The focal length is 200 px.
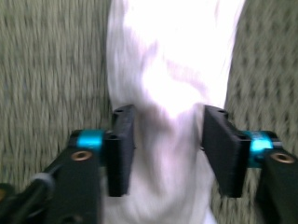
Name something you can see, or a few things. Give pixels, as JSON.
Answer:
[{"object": "white cloth", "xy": [170, 70]}]

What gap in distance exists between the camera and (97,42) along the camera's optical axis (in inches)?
5.03

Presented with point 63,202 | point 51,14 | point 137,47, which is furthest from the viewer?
point 51,14

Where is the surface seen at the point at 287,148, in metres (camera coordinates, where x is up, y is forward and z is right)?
(-0.025, 0.137, 0.095)

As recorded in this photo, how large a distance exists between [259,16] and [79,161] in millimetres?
150

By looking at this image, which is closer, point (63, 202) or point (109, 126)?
point (63, 202)

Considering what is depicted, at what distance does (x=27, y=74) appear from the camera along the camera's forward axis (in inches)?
4.82

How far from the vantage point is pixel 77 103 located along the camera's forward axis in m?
0.125

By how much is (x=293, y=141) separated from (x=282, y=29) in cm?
7.9

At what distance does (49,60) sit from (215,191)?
0.443 feet

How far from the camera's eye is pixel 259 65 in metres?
0.138

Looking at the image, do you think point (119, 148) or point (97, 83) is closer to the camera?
point (119, 148)

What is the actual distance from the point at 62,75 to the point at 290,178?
123 millimetres

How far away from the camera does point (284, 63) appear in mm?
140

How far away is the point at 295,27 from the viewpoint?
0.142 m

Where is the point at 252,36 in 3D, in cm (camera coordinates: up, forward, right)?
(5.2, 13.9, 7.2)

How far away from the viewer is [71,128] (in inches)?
4.86

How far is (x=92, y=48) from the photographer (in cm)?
12.7
